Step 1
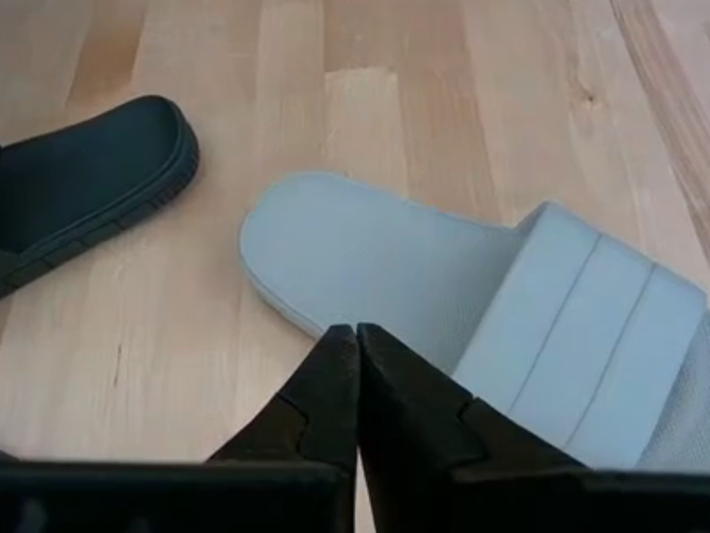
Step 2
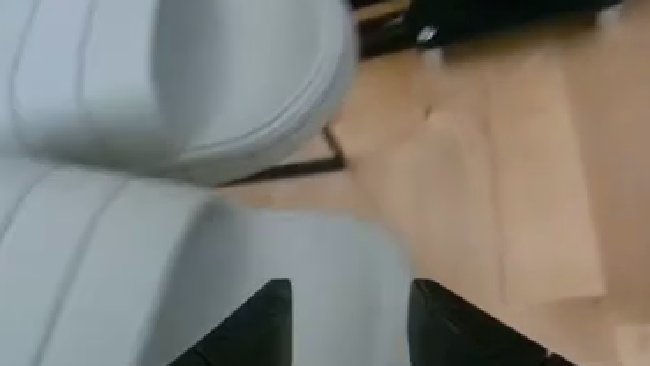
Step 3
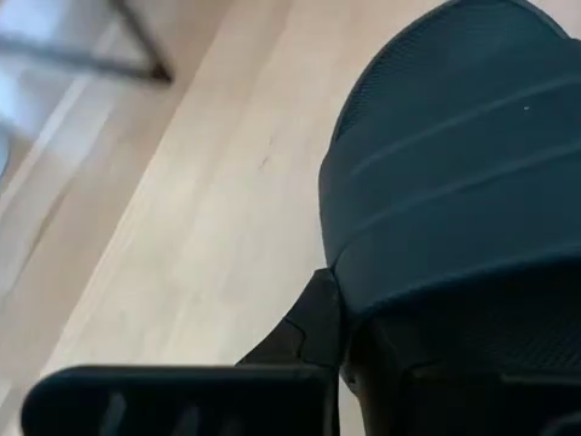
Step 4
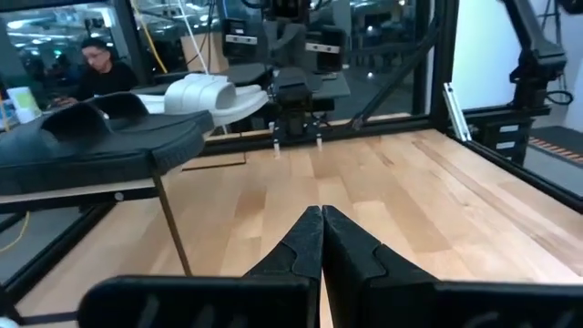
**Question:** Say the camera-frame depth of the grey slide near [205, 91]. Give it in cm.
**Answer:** 42.7

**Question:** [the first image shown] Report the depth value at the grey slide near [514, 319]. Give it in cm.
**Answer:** 23.1

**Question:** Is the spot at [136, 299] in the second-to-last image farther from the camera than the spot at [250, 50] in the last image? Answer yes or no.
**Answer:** no

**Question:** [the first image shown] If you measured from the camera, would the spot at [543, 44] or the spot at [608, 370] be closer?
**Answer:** spot at [608, 370]

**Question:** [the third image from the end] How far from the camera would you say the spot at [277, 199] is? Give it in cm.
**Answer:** 38.4

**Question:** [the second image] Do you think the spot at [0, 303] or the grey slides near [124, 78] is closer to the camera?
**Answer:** spot at [0, 303]

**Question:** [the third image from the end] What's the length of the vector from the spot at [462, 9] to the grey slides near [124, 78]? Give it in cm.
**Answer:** 25.5

